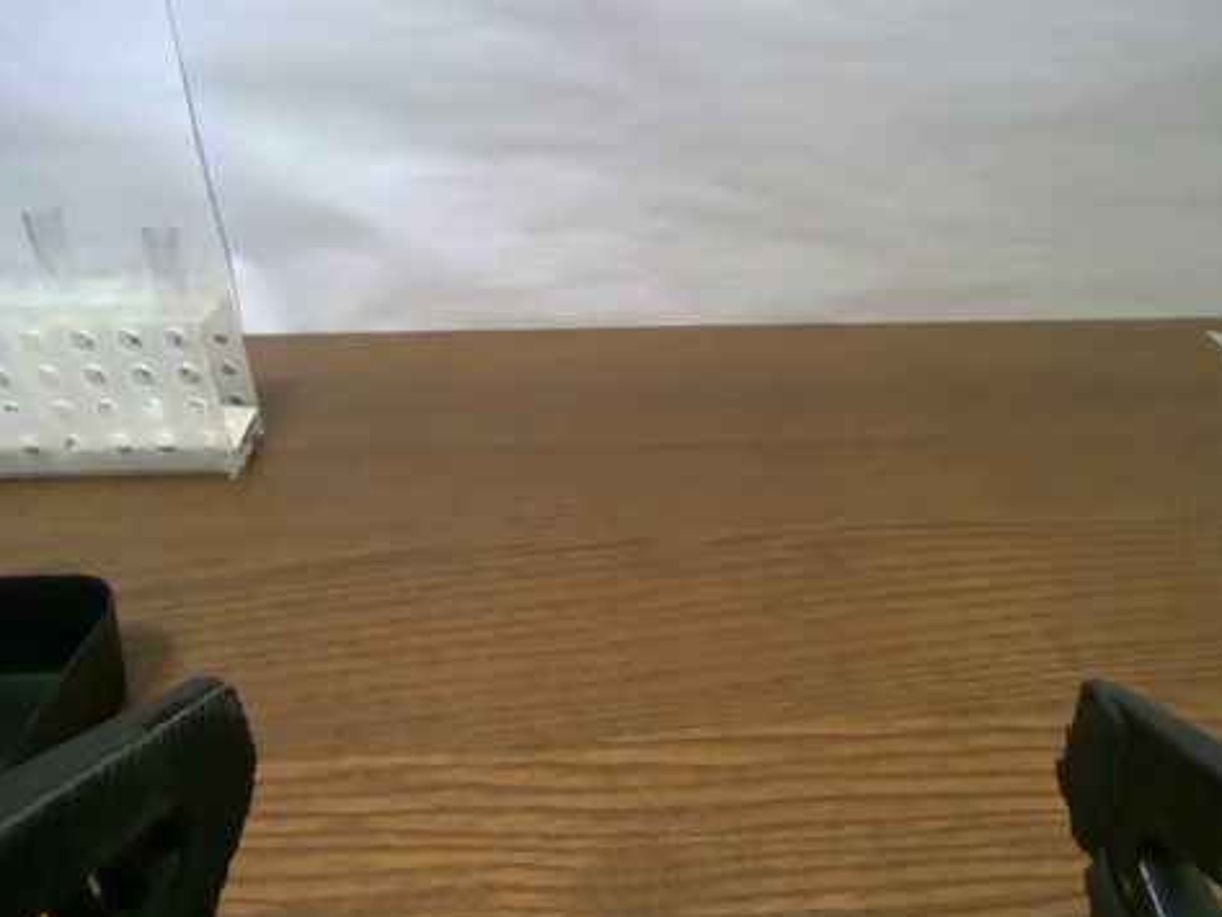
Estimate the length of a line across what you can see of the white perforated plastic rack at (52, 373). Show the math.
Actual span ≈ 13.0 cm
Opposite edges: (40, 217), (48, 473)
Span in the image = √((48 − 40)² + (473 − 217)²) = 256 px
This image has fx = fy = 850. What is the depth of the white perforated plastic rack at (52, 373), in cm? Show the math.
Distance from the camera = focal length × actual span ÷ span in the image = 850 × 13.0 ÷ 256 = 43.2 cm
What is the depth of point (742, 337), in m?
0.62
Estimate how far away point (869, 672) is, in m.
0.34
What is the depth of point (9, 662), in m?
0.32
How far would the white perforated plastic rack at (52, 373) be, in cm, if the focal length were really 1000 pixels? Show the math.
Distance from the camera = focal length × actual span ÷ span in the image = 1000 × 13.0 ÷ 256 = 50.8 cm
